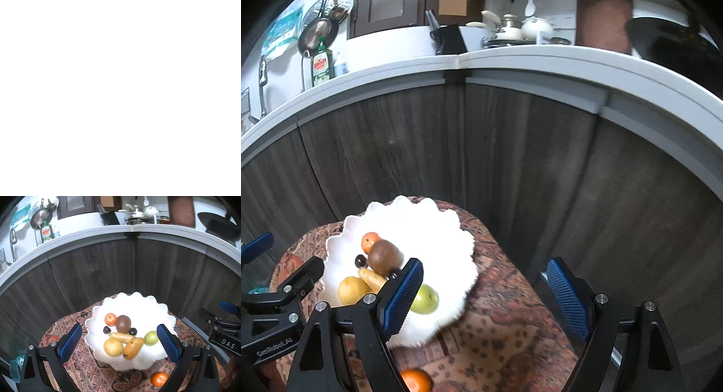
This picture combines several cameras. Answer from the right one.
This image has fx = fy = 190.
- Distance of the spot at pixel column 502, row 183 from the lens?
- around 40.5 centimetres
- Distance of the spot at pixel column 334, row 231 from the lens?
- around 35.8 centimetres
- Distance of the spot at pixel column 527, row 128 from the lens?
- around 28.4 centimetres
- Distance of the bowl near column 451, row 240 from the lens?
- around 31.3 centimetres
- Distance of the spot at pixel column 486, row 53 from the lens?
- around 28.2 centimetres
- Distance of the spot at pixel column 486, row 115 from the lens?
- around 37.8 centimetres
